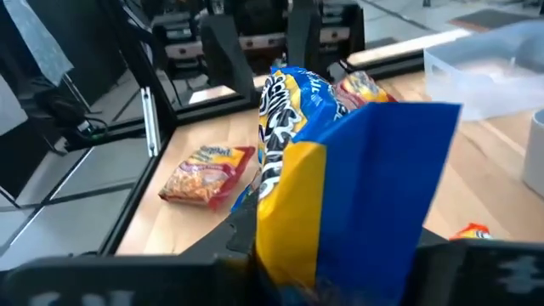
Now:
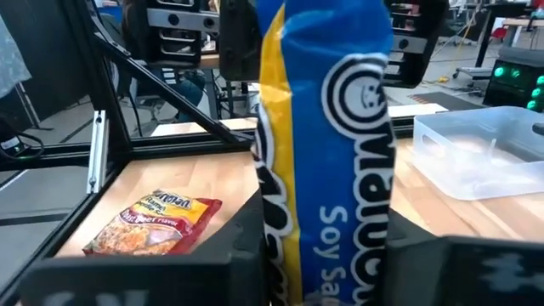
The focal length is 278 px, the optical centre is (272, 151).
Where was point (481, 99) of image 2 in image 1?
[538, 8]
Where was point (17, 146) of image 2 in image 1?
[88, 128]
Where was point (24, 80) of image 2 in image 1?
[68, 71]
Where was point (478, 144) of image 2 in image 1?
[498, 64]
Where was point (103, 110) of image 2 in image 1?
[147, 87]
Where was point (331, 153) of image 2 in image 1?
moved
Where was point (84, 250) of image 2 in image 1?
[160, 195]
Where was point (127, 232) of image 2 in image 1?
[187, 178]
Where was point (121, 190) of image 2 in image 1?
[174, 152]
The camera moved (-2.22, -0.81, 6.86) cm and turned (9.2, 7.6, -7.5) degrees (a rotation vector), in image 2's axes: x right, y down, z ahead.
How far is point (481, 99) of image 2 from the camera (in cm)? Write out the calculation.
In image 1: (538, 8)
Lens distortion: small
Without the rotation = (538, 8) rotated by (-9.2, -7.6, 7.5) degrees = (475, 99)
Parallax in x = 475 - 481 = -6 px, too small to triangulate
Depth by eye ≈ 303.3 cm
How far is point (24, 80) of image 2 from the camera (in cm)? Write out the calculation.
In image 1: (68, 71)
Lens distortion: small
Without the rotation = (68, 71) rotated by (-9.2, -7.6, 7.5) degrees = (26, 82)
Parallax in x = 26 - 24 = 2 px, too small to triangulate
Depth by eye ≈ 279.0 cm
